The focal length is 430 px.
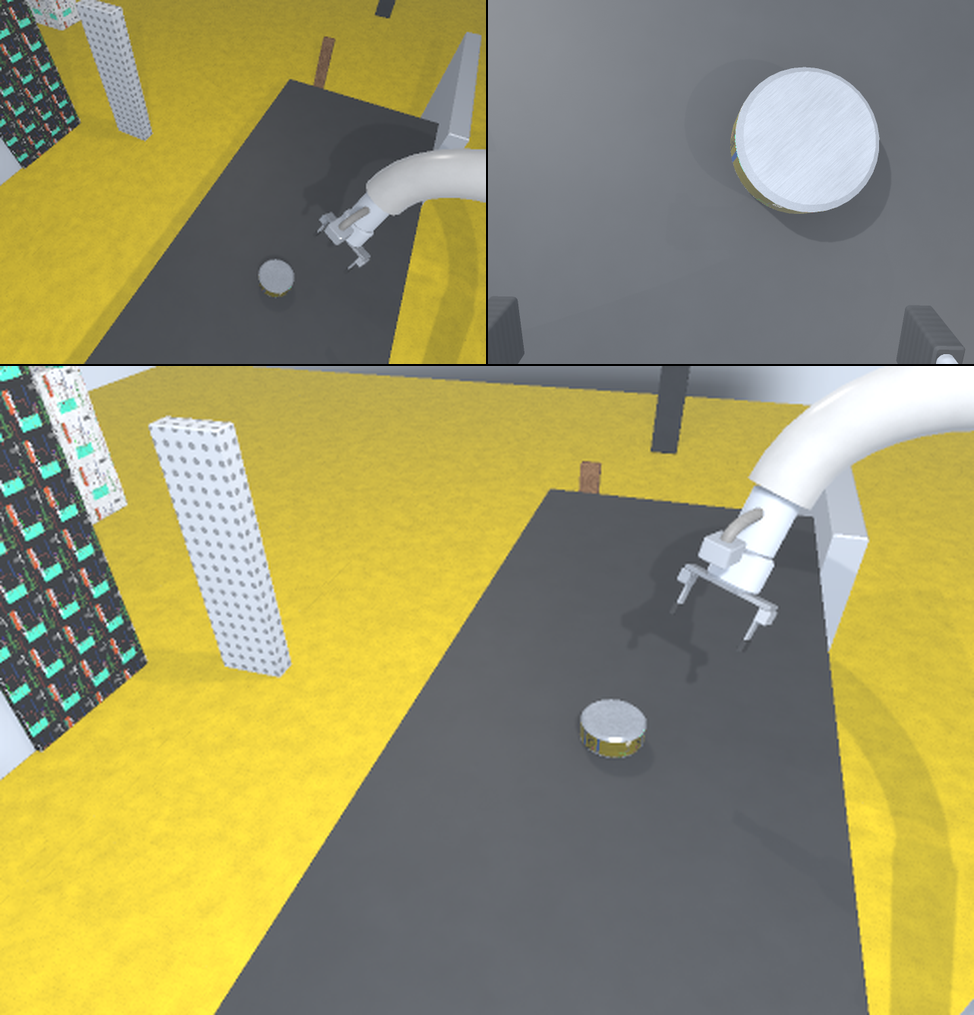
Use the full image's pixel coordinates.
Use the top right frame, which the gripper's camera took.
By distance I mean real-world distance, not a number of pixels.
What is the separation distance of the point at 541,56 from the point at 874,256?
24.5 centimetres

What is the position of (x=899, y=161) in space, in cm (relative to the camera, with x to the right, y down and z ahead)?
(11.1, -1.3, 28.7)

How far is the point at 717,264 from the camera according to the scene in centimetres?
26.7

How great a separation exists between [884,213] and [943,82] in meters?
0.100

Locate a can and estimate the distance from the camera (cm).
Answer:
(804,141), 24.5 cm

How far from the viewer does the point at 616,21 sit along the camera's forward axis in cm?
27.6

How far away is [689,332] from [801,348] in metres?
0.070

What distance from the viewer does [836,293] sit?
27.3 cm

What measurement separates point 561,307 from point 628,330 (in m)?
0.041

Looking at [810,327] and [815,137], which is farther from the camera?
[810,327]

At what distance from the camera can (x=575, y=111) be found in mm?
267

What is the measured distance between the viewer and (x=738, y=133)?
0.243 m

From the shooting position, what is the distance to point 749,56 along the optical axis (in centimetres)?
28.3

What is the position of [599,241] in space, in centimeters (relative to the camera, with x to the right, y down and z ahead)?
(-7.9, 3.5, 26.1)

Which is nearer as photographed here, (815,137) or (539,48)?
(815,137)

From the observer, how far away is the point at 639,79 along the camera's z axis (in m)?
0.274

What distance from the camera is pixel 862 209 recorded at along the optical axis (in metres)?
0.281
